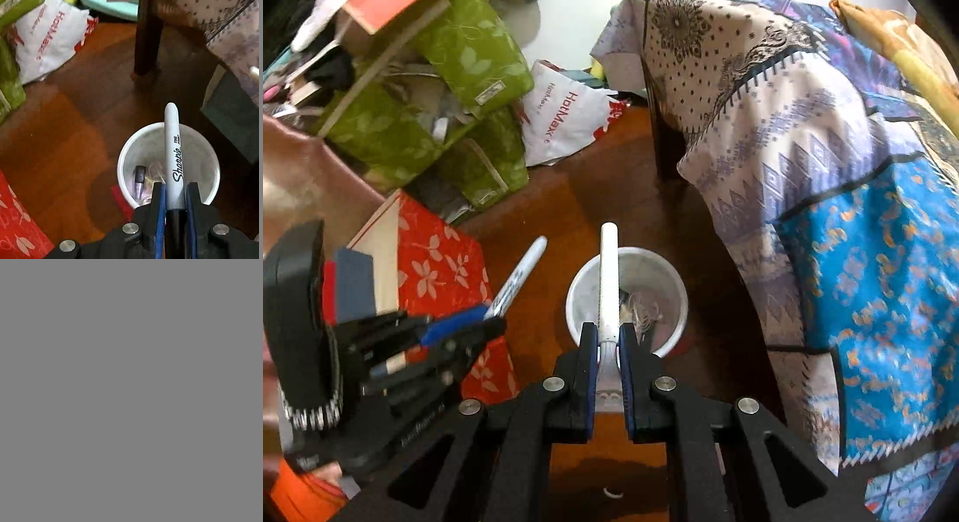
camera range to the surface at (153, 26): 0.477m
true distance the black-and-grey Sharpie marker at (173, 156) to the white trash bin at (129, 156): 0.273m
the white trash bin at (129, 156) distance from lens: 0.397m
the surface at (194, 28) or the black-and-grey Sharpie marker at (173, 156) farther away: The surface at (194, 28)
distance camera to the surface at (245, 120): 0.491m
